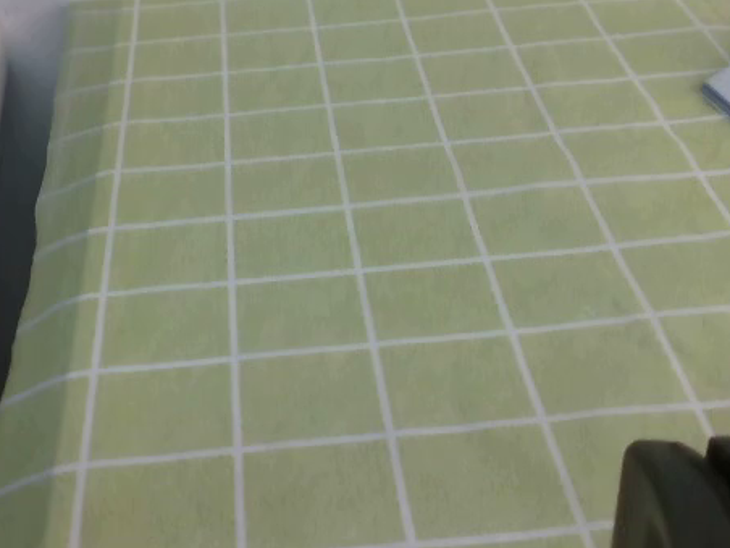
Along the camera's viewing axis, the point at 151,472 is 30.9cm out.
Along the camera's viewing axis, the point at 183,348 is 35.1cm out.
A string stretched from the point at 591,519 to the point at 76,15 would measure 41.6cm.
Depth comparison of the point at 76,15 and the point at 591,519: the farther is the point at 76,15.
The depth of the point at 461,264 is 38.4cm.
